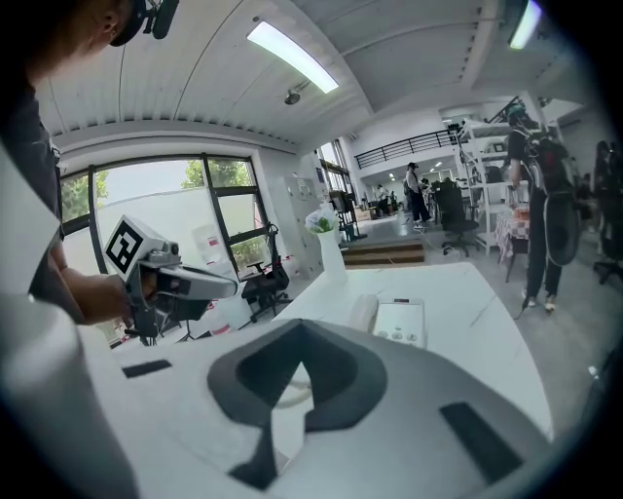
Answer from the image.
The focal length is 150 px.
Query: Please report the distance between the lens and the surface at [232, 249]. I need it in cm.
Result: It's roughly 233.1 centimetres from the lens.
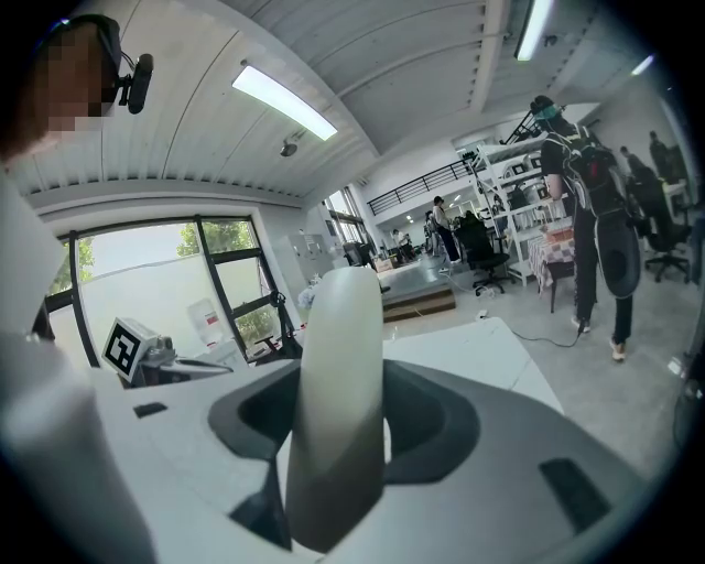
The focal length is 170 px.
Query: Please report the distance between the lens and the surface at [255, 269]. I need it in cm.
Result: It's roughly 262.8 centimetres from the lens.
